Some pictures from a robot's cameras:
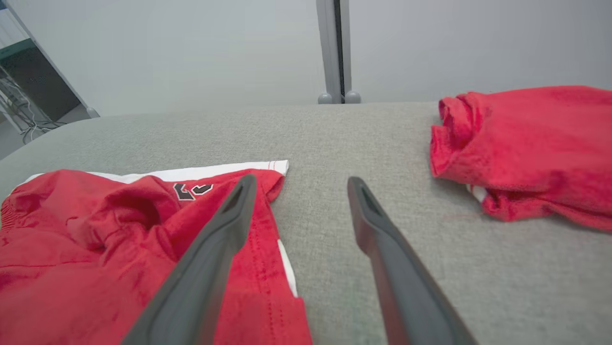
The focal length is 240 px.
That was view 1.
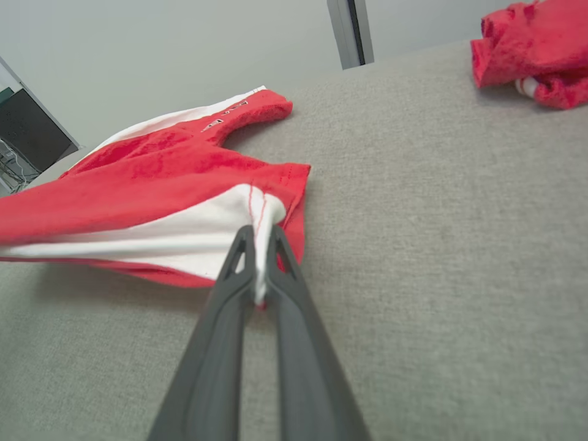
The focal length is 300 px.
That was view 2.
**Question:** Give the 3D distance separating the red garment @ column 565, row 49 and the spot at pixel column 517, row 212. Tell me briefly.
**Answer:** Straight line: 0.106 meters.

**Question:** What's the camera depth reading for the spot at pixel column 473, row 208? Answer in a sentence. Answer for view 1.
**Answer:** It's about 0.161 meters away.

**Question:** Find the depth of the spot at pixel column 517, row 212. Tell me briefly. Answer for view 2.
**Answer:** 0.151 meters, roughly.

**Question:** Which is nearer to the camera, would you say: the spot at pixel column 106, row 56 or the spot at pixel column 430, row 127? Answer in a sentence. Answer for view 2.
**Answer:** That would be the spot at pixel column 430, row 127.

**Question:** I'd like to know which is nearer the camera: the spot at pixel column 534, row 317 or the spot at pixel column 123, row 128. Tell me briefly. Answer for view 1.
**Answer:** Looks like the spot at pixel column 534, row 317.

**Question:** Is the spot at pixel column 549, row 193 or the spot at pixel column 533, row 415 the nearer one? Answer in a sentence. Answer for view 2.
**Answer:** The closer one is the spot at pixel column 533, row 415.

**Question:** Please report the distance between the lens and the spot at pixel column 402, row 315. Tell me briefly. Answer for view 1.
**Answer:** Roughly 0.056 meters from the viewpoint.

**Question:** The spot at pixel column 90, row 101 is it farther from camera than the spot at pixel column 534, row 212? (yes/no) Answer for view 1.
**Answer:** yes

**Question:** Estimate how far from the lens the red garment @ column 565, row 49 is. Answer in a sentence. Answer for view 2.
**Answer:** Its depth is about 0.174 meters.

